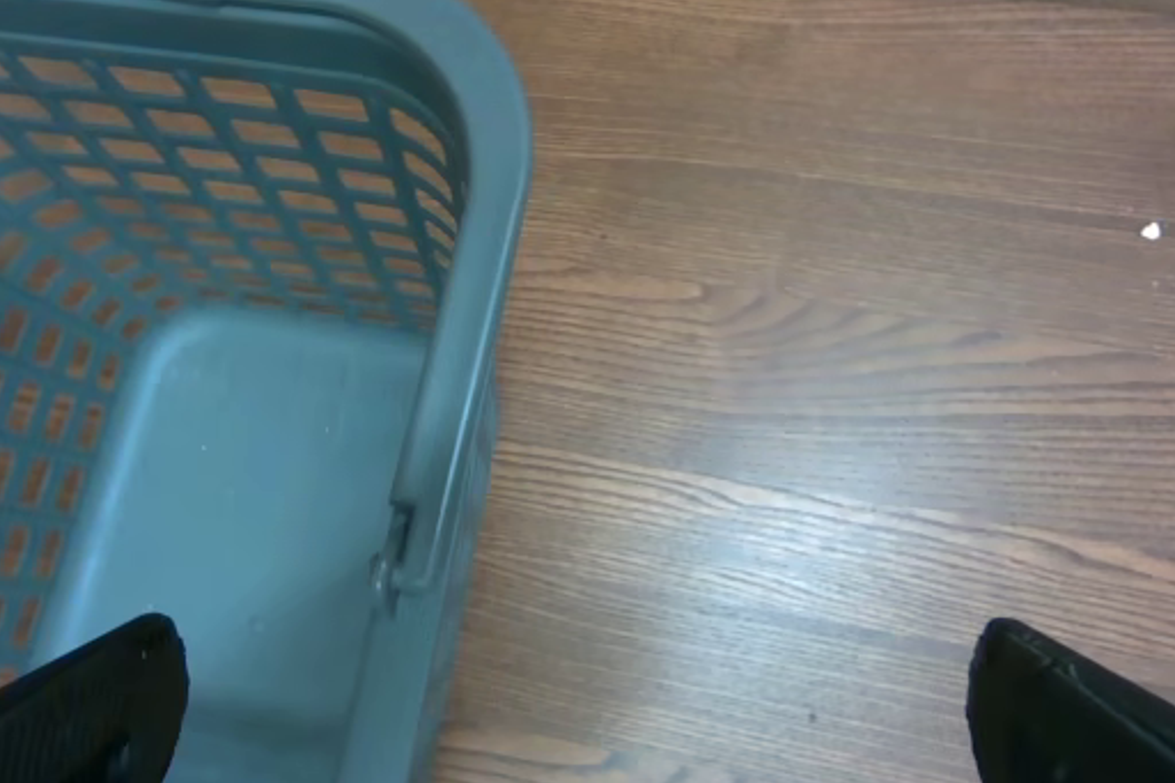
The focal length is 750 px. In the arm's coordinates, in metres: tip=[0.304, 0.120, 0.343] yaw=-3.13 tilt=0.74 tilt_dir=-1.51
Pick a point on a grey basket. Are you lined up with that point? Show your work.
Grey basket: pixel (180, 177)
Spot straight below the gripper: (592, 620)
Error right in the image: about -0.175 m
Error up in the image: about 0.182 m
Image right, in the arm's axes = (cos(yaw), sin(yaw)) = (cos(-3.13), sin(-3.13)) = (-1.000, -0.012)
Image up, in the arm's axes = (-sin(yaw), cos(yaw)) = (0.012, -1.000)
Move = error right * image right + error up * image up = -0.175 * (-1.000, -0.012) + 0.182 * (0.012, -1.000) = (0.177, -0.180) m
Target = tip + move = (0.304, 0.120) + (0.177, -0.180) = (0.481, -0.060) m
Distance to move = sqrt(0.177^2 + (-0.180)^2) = 0.252 m
Lined up (within 0.02 m)? 0.252 >= 0.02, so no
